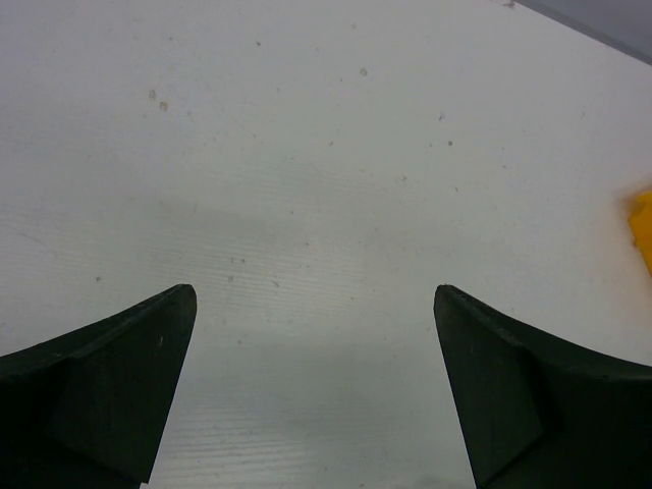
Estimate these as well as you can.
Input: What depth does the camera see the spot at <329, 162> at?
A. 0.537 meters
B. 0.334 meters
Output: B
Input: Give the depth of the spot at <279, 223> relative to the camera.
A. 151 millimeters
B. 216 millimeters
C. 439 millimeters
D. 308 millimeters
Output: D
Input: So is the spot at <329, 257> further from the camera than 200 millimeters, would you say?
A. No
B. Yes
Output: B
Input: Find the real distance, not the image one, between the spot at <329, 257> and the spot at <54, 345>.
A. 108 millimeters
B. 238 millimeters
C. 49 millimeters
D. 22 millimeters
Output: B
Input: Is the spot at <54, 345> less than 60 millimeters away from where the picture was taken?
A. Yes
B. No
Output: B
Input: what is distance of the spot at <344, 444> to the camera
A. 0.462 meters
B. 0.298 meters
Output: B
